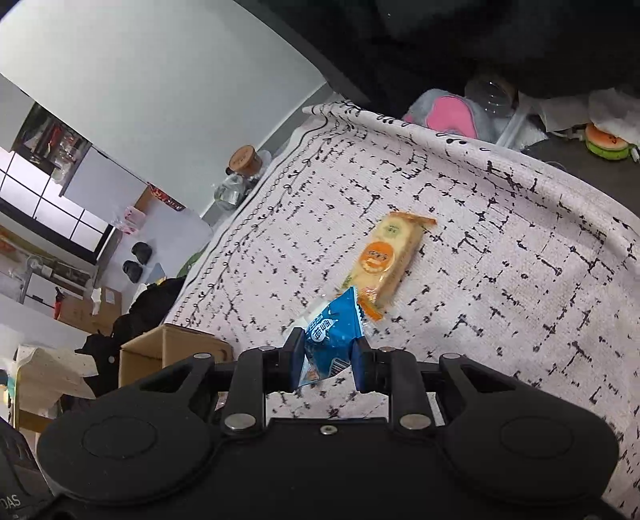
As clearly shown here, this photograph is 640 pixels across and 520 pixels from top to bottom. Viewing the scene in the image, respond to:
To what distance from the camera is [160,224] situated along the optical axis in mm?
1813

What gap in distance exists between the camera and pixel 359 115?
12.34 inches

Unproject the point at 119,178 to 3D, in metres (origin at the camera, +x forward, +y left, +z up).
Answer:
(1.940, 1.720, 0.694)

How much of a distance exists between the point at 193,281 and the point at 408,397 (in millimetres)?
463

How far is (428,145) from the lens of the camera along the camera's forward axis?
251 mm

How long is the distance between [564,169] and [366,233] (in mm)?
234

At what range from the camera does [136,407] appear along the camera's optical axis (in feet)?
0.17

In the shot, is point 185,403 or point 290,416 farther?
point 290,416

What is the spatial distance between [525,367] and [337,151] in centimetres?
32.1

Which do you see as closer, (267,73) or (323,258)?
(323,258)

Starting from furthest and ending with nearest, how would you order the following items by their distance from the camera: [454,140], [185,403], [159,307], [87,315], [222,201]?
1. [87,315]
2. [222,201]
3. [159,307]
4. [454,140]
5. [185,403]

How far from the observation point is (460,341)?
0.712ft

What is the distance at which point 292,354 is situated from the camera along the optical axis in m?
0.10

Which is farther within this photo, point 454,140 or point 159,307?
point 159,307

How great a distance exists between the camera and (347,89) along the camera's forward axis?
299 millimetres

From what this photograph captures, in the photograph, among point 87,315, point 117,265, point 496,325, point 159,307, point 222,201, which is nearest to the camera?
point 496,325

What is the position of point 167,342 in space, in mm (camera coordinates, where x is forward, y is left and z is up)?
(274, 170, -84)

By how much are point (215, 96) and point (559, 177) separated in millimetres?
1299

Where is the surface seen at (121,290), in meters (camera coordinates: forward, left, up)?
(1.835, 1.549, -0.204)

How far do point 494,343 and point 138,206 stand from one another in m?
2.67

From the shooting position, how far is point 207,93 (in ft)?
3.48

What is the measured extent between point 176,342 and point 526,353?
327mm

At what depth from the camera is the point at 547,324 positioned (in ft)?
0.58
